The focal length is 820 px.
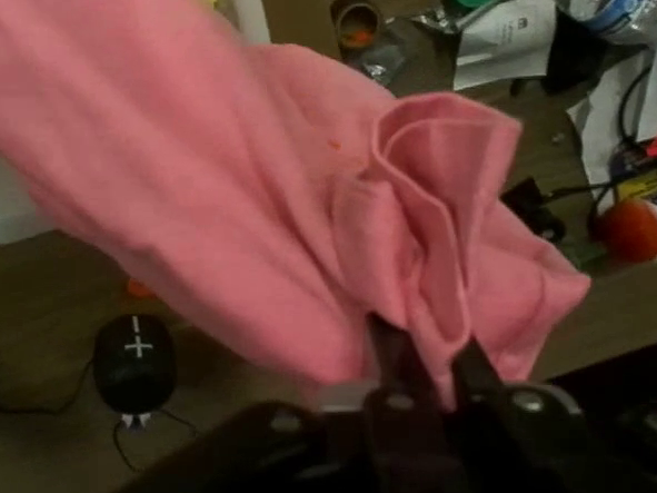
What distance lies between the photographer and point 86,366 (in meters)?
0.971

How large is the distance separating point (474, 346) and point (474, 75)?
2.467ft

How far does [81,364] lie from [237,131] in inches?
34.55

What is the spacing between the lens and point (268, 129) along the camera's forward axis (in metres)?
0.154

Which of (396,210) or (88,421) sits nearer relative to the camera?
(396,210)

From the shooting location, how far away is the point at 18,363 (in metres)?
0.942

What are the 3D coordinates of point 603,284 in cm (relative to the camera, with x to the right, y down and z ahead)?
(36.3, 5.1, 111.3)

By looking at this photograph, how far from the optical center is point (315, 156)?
15.9 cm

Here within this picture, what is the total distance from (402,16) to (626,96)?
28.9 centimetres

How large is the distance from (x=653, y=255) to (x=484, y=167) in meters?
0.930

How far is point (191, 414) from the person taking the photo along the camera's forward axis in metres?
1.050

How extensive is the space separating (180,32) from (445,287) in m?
0.067

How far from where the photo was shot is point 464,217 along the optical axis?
0.492ft

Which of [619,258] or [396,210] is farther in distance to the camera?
[619,258]

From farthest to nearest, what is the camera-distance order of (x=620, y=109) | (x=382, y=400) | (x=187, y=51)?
(x=620, y=109)
(x=187, y=51)
(x=382, y=400)

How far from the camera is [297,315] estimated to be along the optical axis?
152 mm

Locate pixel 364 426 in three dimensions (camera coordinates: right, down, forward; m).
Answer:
(0.005, 0.027, 0.123)

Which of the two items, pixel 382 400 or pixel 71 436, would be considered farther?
pixel 71 436

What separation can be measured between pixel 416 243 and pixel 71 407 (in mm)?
938

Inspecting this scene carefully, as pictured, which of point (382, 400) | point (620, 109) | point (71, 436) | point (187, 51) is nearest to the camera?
point (382, 400)

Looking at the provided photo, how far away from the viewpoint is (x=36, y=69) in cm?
14.2

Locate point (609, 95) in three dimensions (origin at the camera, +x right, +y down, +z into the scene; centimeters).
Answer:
(30.8, -16.6, 92.5)

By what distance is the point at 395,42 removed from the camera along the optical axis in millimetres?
822
